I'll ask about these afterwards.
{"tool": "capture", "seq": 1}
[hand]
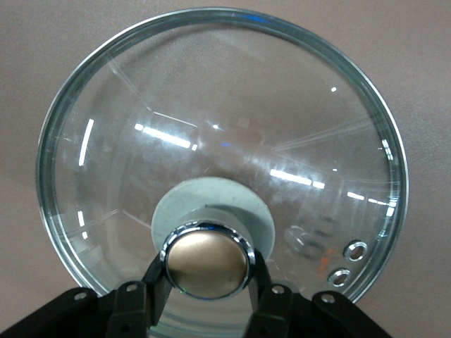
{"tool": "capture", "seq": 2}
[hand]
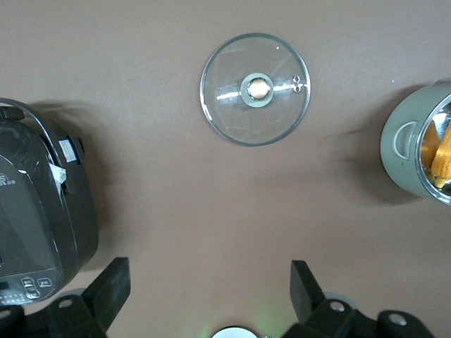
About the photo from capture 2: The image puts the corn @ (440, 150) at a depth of fifty-six centimetres.
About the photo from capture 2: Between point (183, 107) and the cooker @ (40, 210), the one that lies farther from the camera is point (183, 107).
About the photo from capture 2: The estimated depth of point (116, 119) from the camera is sixty-two centimetres.
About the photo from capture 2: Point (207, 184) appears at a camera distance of sixty-five centimetres.
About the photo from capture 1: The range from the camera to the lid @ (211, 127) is seventeen centimetres.
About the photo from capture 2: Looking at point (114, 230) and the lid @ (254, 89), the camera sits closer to the lid @ (254, 89).
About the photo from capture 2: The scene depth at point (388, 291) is seventy-one centimetres.
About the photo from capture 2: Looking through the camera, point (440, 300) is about seventy-two centimetres away.
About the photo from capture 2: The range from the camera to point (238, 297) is seventy-two centimetres.
